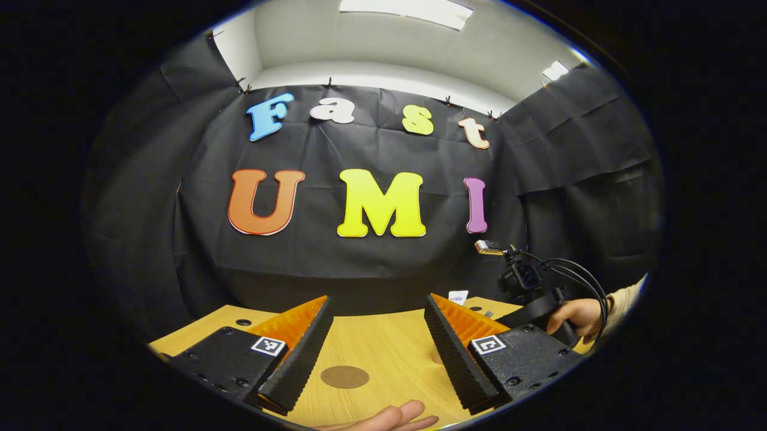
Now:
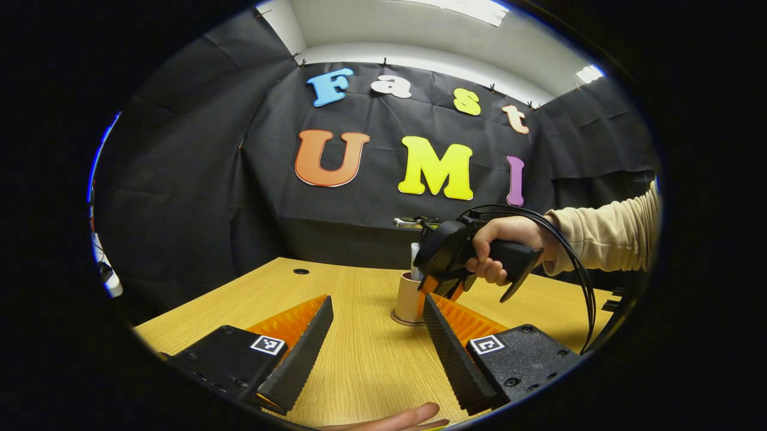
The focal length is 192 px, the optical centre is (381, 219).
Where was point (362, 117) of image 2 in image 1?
[298, 151]
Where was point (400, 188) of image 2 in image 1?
[339, 231]
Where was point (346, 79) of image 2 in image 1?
[285, 106]
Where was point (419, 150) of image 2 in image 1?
[360, 185]
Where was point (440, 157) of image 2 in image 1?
[384, 190]
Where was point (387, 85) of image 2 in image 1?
[328, 109]
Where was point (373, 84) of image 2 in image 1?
[312, 109]
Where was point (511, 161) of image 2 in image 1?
[469, 184]
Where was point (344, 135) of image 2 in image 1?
[277, 174]
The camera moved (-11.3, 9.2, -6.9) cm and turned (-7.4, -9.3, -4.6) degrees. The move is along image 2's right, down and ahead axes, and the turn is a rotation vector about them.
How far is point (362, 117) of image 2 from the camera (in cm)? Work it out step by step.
Same point in image 1: (298, 151)
Lens distortion: too large to triangulate
Estimated depth ≈ 74.2 cm
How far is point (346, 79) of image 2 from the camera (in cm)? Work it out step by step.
Same point in image 1: (285, 106)
Lens distortion: too large to triangulate
Estimated depth ≈ 74.3 cm
